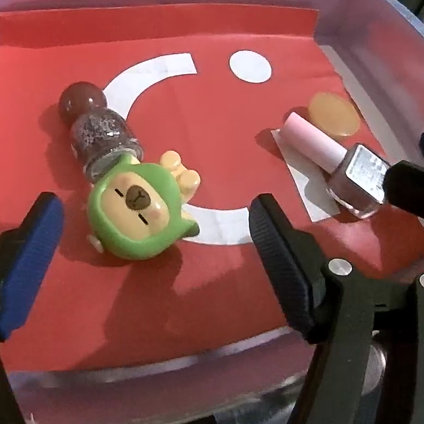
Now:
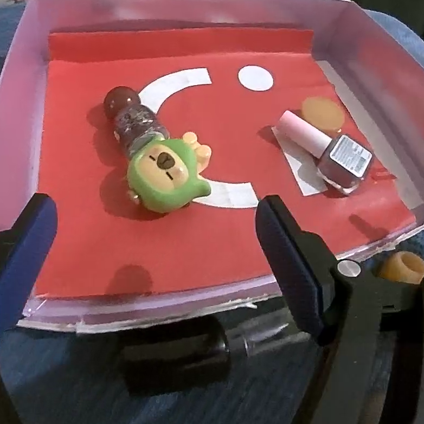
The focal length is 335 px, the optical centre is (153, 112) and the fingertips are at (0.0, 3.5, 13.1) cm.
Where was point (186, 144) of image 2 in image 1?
[166, 170]
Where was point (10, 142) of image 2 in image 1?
out of view
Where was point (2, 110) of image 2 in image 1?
out of view
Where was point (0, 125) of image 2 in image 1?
out of view
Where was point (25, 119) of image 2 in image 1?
out of view
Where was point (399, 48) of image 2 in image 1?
[417, 35]
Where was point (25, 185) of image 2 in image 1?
out of view
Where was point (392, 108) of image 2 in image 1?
[405, 105]
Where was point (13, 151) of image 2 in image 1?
out of view
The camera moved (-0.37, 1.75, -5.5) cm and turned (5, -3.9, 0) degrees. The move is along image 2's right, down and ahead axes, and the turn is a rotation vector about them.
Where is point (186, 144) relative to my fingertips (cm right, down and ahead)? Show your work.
In image 1: (166, 170)
Lens distortion: small
Corrected for the turn = (166, 170) rotated by (-5, 3.9, 0) degrees = (189, 201)
Disparity in y = 201 - 144 = 57 px
Pixels from centre = 201 - 112 = 89 px
Depth = (focal length * move down - pixels from centre * move ahead) / disparity = (335 * 1.75 - 89 * (-5.5)) / 57 = (586.25 - (-489.5)) / 57 = 1075.75 / 57 = 18.9 cm
Right of the camera = (x - centre x) * depth / focal length = (186 - 153) * 18.9 / 335 = 1.9 cm
Down from the camera = (y - centre y) * depth / focal length = (144 - 112) * 18.9 / 335 = 1.8 cm
From the fingertips = (right, down, depth) - fingertips = (1.9, 1.8, 18.9) - (0.0, 3.5, 13.1) = (1.9, -1.7, 5.8) cm
Between the fingers? no
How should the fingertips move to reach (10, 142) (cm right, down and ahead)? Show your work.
In image 1: out of view, so can't triangulate
Estimated depth ≈ 16.7 cm
Right of the camera ≈ -7.7 cm
Down from the camera ≈ 1.6 cm
From the fingertips = (right, down, depth) - fingertips = (-7.7, 1.6, 16.7) - (0.0, 3.5, 13.1) = (-7.7, -1.9, 3.6) cm
Between the fingers? no
